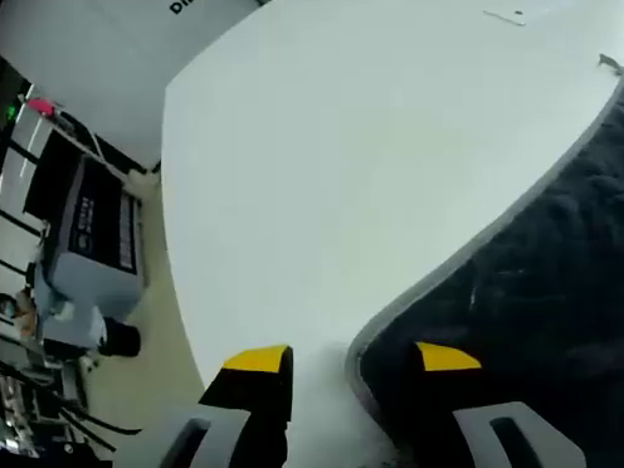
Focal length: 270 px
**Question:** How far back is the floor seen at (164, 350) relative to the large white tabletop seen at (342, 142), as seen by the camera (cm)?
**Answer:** 116.5

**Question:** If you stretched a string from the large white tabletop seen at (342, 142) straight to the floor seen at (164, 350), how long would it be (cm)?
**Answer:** 170.2

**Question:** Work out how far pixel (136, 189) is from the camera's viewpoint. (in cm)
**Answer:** 194.3

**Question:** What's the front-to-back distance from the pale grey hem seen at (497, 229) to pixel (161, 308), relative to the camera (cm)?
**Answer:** 135.2

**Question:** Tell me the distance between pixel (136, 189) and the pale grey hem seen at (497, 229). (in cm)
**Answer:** 248.6

